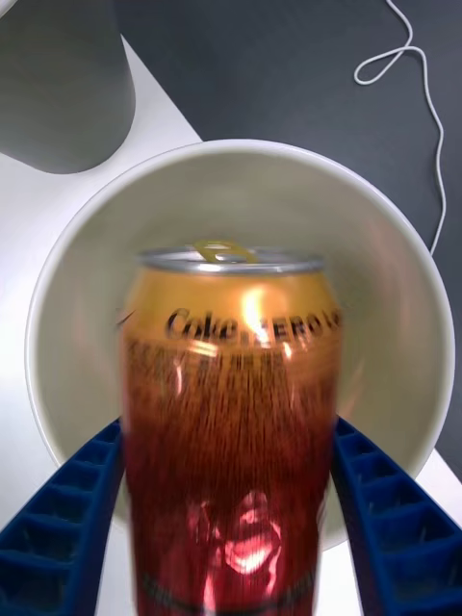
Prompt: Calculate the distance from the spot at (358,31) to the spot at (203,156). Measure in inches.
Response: Roughly 45.5 in.

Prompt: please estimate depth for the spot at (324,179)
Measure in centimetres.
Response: The depth is 18.8 cm.

